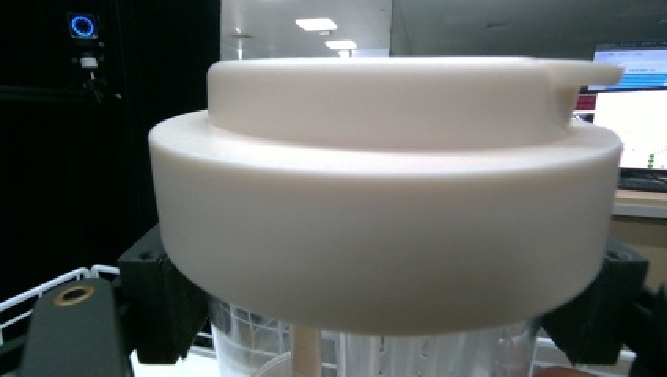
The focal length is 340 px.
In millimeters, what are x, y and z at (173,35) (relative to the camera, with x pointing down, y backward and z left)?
(-545, -1210, 566)

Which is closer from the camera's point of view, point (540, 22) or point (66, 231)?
point (66, 231)

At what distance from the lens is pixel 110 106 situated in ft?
3.69

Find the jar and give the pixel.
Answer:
(378, 351)

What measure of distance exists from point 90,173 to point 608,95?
2.16 metres

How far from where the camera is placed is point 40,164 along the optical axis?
1.03 meters

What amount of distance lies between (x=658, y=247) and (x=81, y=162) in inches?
82.70

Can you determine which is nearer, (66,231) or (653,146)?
(66,231)

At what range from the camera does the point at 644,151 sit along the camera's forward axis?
5.008 ft

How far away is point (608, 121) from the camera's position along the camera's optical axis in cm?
156.9

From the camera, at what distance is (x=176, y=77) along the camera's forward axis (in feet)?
4.06

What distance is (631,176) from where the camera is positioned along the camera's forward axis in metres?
1.56

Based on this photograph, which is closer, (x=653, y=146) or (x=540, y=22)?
(x=653, y=146)

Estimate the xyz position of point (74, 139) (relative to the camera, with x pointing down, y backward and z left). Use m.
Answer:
(-0.161, -1.107, 0.842)

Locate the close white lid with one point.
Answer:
(378, 206)

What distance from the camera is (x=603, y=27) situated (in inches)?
76.50

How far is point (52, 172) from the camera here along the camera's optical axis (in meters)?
1.07

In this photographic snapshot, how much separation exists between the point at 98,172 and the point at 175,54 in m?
0.49

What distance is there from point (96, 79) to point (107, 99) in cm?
6.7
